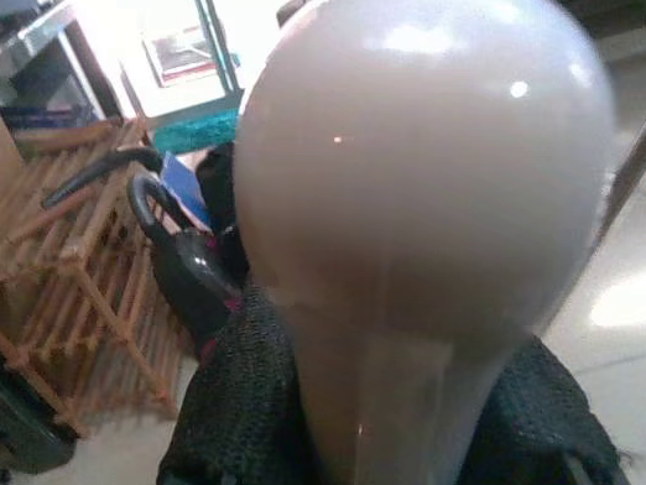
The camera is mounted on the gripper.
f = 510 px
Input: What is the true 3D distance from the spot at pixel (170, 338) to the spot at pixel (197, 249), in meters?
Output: 0.23 meters or so.
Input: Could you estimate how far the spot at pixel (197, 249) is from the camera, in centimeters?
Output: The spot at pixel (197, 249) sits about 97 centimeters away.
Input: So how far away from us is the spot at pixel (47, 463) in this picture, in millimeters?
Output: Maybe 943 millimeters.
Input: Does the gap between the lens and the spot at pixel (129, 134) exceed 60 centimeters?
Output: yes
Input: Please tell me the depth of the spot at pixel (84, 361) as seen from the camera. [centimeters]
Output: I'd estimate 101 centimeters.
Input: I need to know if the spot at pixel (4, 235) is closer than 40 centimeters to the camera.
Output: no
